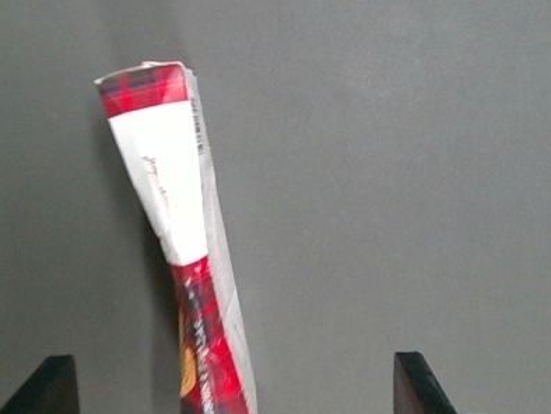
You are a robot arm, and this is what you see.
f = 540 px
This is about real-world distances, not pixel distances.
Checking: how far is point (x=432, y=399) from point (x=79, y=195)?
28.7 cm

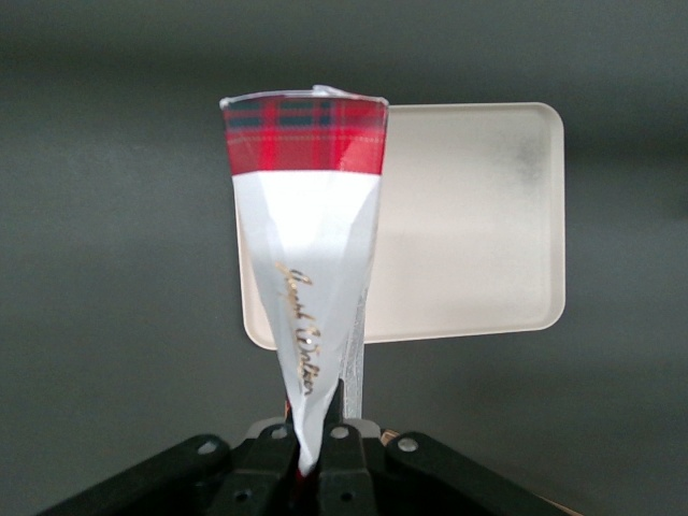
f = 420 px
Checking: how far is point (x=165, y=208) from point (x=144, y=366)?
18.0 cm

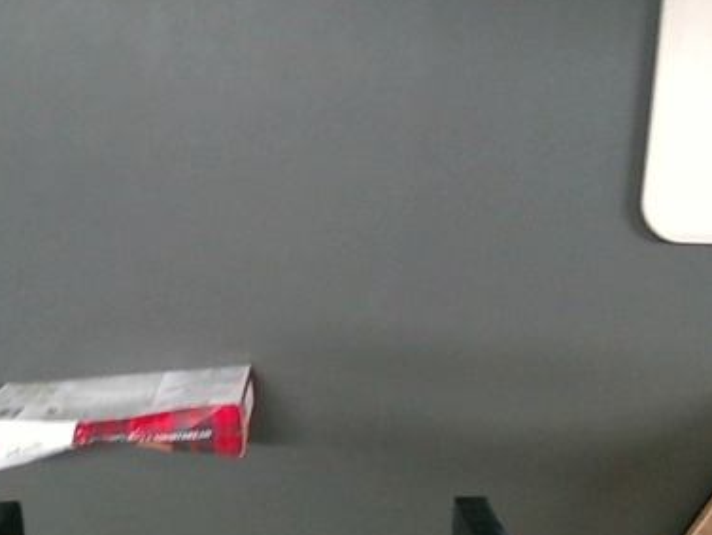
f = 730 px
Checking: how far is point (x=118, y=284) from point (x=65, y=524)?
22.8 cm

